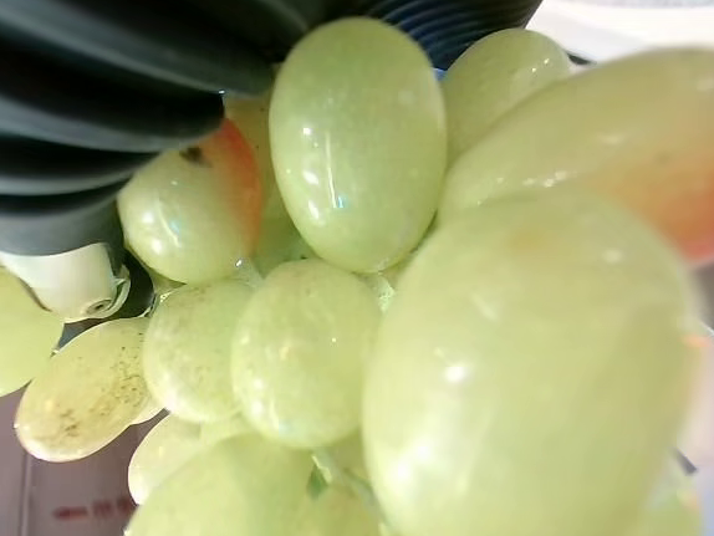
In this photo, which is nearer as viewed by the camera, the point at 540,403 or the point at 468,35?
the point at 540,403

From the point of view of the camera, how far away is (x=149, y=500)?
5.7 centimetres

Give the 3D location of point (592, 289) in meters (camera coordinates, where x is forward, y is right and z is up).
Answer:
(0.044, 0.026, -0.002)

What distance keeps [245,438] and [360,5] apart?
0.08m

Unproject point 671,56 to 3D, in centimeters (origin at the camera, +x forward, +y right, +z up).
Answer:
(4.8, 3.6, 2.4)

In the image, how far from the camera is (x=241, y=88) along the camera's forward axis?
0.05 meters

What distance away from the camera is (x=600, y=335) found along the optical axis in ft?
0.14

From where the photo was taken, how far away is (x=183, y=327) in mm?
61

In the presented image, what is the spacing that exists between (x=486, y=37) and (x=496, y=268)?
0.04 metres

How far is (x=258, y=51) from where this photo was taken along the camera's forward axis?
4.7 centimetres

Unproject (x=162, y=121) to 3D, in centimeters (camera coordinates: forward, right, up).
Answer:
(4.3, -2.1, 1.6)

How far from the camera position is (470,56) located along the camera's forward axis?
6.2 cm

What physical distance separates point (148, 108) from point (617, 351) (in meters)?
0.06

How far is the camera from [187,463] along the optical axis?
60mm

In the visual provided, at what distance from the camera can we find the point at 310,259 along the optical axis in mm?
66

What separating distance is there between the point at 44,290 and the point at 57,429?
23 millimetres

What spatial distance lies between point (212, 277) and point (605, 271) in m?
0.05

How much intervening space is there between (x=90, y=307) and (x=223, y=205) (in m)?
0.03

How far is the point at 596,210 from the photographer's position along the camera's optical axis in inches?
1.83
